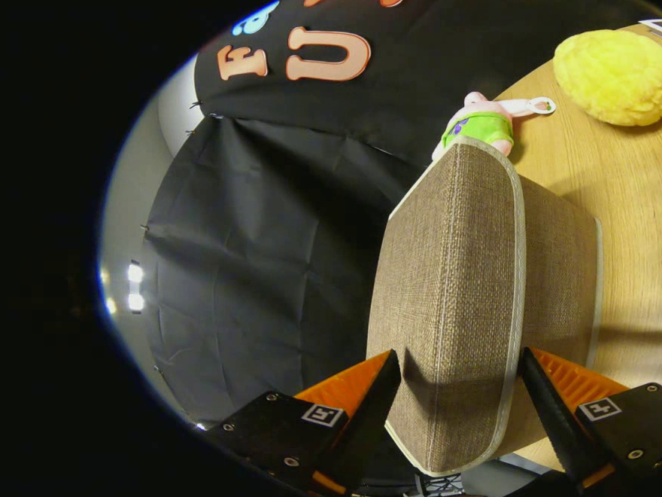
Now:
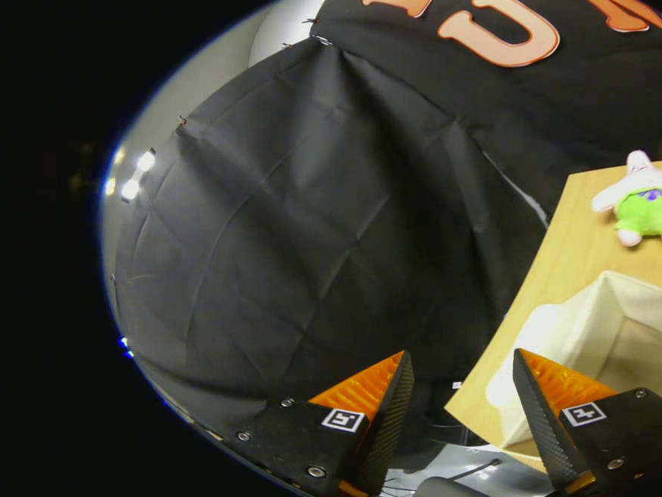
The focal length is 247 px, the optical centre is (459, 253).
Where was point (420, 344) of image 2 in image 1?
hidden
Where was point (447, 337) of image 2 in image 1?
hidden
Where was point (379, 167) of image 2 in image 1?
[302, 201]
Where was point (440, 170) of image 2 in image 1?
[352, 182]
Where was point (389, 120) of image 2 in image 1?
[295, 160]
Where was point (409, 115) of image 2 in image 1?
[308, 149]
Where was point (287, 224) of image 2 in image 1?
[255, 272]
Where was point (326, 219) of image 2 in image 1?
[280, 257]
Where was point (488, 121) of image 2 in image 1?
[370, 126]
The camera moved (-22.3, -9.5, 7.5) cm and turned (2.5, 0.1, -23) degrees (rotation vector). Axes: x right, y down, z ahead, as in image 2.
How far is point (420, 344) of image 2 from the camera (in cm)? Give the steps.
Same point in image 1: hidden, so can't triangulate
Estimated depth ~ 83.2 cm
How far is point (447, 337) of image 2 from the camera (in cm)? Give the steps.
Same point in image 1: hidden, so can't triangulate
Estimated depth ~ 89.8 cm
